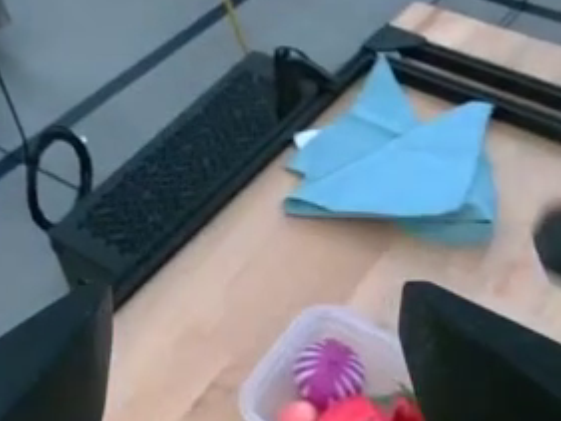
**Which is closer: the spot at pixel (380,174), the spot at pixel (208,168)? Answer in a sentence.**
The closer one is the spot at pixel (380,174).

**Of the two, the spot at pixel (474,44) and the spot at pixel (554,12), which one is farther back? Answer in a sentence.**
The more distant is the spot at pixel (554,12).

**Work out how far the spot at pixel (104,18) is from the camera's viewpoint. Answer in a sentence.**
The depth is 2.504 m.

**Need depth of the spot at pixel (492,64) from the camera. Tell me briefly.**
Approximately 0.818 m.

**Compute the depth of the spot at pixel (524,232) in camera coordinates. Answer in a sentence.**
I'd estimate 0.659 m.

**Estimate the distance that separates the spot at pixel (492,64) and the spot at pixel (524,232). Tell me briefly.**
Roughly 0.255 m.

